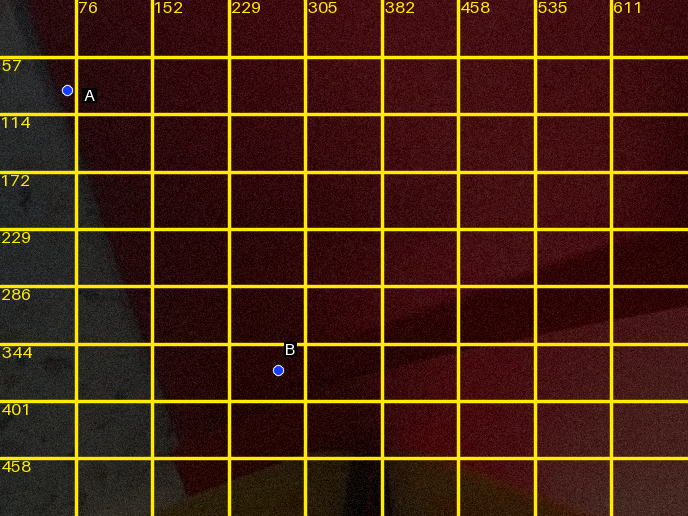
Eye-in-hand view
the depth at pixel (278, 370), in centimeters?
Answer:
9.3
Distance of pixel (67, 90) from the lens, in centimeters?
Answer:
8.0
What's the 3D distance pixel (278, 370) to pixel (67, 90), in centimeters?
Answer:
3.5
